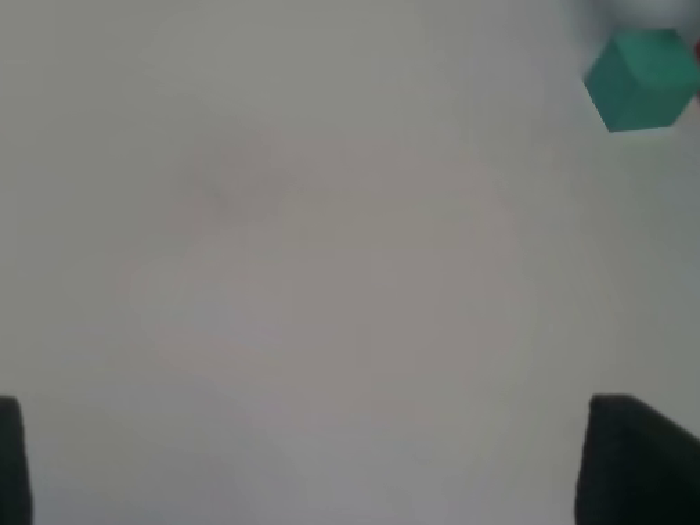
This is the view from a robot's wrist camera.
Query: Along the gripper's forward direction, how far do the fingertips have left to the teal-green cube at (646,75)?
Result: 345 mm
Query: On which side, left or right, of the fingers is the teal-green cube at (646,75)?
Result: Right
